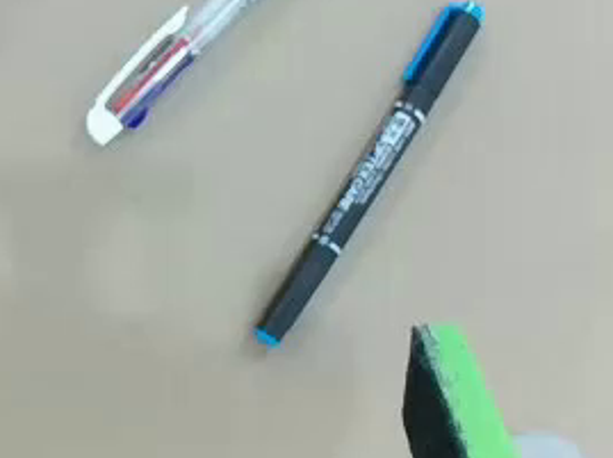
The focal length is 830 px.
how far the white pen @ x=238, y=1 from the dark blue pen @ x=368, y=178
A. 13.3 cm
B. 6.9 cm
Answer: B. 6.9 cm
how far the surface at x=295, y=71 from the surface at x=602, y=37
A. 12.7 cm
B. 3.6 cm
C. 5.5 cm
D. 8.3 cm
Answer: A. 12.7 cm
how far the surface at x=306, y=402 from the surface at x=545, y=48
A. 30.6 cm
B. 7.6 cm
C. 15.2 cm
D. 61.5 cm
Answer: C. 15.2 cm
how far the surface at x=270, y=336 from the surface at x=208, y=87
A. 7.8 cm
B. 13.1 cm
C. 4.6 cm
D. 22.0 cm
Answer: A. 7.8 cm
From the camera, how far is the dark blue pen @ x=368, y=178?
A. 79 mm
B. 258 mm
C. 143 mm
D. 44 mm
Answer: B. 258 mm
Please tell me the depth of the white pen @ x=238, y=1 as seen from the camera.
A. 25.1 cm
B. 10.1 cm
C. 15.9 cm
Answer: A. 25.1 cm
